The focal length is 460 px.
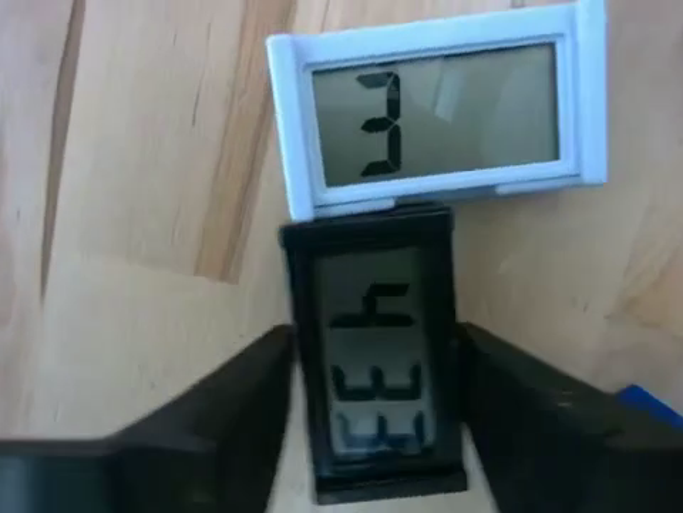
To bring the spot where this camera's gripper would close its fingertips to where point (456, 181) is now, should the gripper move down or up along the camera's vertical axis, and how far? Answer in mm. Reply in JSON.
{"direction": "up", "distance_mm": 35}

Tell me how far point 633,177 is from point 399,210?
0.058 metres

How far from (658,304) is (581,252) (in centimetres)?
2.3

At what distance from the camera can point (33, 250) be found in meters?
0.104

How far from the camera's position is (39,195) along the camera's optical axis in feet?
0.333

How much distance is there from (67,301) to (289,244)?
0.194 ft

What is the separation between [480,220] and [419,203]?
0.021m

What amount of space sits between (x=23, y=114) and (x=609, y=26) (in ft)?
0.420

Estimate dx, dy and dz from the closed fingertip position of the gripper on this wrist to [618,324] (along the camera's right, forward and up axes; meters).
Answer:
(0.058, 0.001, 0.004)

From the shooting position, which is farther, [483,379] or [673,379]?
[673,379]

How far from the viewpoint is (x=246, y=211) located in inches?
4.07

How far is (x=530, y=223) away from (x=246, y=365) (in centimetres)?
7.0

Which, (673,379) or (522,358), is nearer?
(522,358)

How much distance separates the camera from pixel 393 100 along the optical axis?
8.8 centimetres

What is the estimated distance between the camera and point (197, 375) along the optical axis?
11.0 cm

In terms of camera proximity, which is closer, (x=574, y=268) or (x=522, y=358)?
(x=522, y=358)

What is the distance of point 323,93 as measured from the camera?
87 mm

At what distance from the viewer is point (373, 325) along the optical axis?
0.088 m

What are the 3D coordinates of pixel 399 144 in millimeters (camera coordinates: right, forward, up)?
(11, 90, 22)

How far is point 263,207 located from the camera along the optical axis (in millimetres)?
103

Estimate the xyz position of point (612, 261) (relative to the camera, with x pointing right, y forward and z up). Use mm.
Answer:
(63, 108, -1)

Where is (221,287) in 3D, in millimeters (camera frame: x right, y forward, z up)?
(-28, 106, -7)

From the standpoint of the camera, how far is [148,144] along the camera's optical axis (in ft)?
0.329

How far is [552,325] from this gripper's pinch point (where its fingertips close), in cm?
4.2

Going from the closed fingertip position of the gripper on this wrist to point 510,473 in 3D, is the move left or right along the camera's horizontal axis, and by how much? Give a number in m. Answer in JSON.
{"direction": "right", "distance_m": 0.021}
